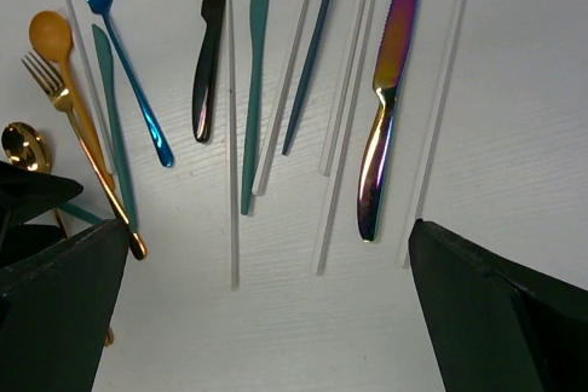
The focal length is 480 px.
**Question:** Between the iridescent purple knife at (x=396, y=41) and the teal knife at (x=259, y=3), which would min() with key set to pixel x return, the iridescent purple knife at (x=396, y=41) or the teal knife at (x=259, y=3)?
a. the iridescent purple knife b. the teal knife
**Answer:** b. the teal knife

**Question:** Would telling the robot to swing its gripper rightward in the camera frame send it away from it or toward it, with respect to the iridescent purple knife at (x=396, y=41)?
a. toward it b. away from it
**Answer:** a. toward it

